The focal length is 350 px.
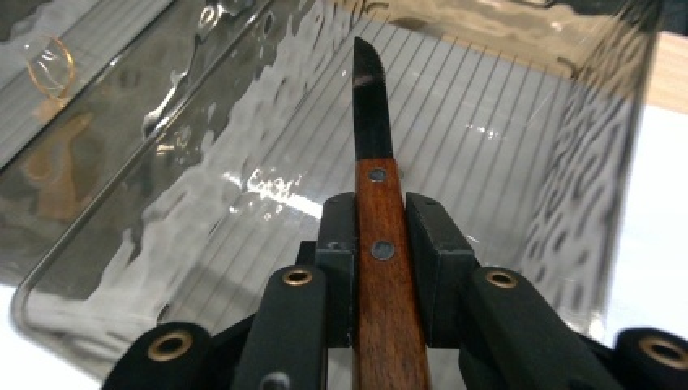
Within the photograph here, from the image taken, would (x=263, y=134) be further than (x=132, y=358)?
Yes

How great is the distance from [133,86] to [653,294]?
0.258 m

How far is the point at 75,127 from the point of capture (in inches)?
5.34

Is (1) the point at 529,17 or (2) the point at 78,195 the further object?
(1) the point at 529,17

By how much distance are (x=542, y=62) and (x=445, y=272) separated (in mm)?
220

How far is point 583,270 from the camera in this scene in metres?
0.113

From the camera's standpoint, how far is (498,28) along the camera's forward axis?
232 mm

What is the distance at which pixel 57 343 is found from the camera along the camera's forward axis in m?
0.100

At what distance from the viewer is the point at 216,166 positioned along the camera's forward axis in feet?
0.547

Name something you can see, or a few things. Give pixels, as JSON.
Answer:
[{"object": "wood-handled knife", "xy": [372, 104]}]

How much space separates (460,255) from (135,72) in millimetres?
152

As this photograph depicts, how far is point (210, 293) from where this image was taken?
0.176m

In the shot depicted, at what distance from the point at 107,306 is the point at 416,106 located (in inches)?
7.39

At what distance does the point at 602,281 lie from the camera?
10.3 centimetres

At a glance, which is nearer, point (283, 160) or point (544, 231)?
point (544, 231)

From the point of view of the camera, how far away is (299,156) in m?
0.205

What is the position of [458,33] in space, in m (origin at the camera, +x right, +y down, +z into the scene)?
(0.079, -0.112, 0.241)

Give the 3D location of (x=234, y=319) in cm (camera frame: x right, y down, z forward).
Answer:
(-5.3, 6.0, 17.1)
